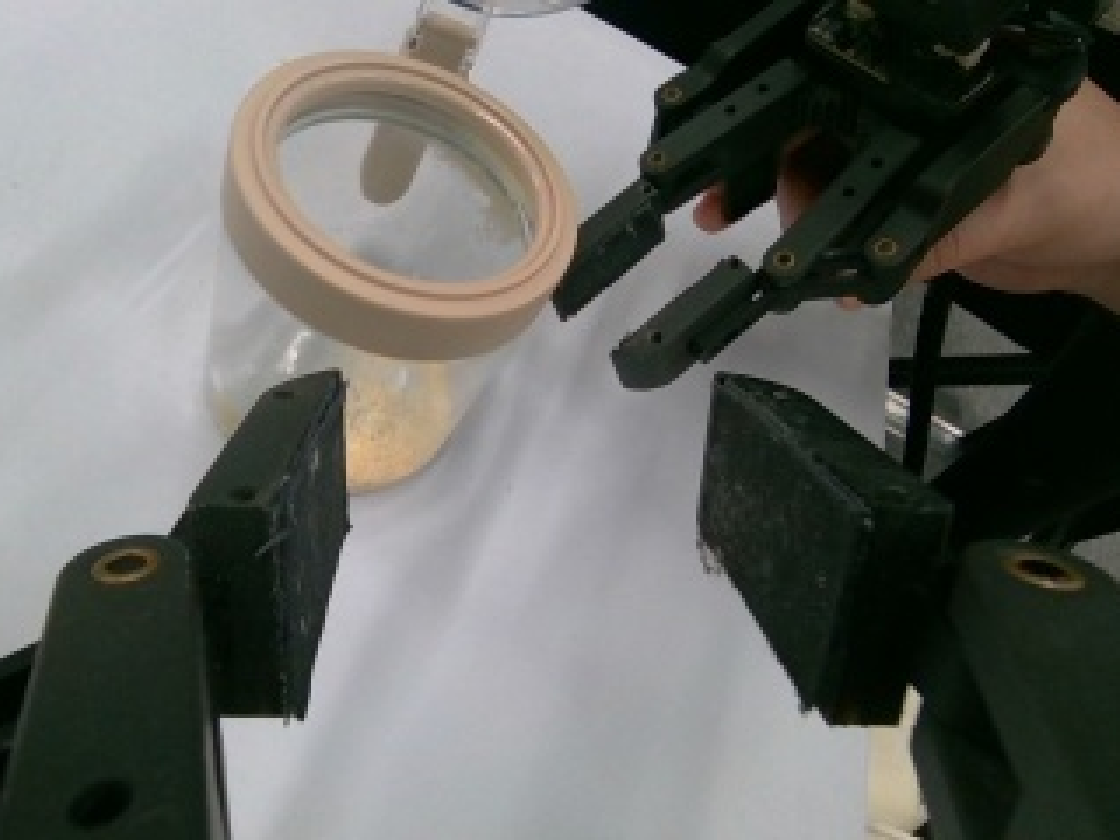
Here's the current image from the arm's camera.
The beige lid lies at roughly 0.152m from the camera.
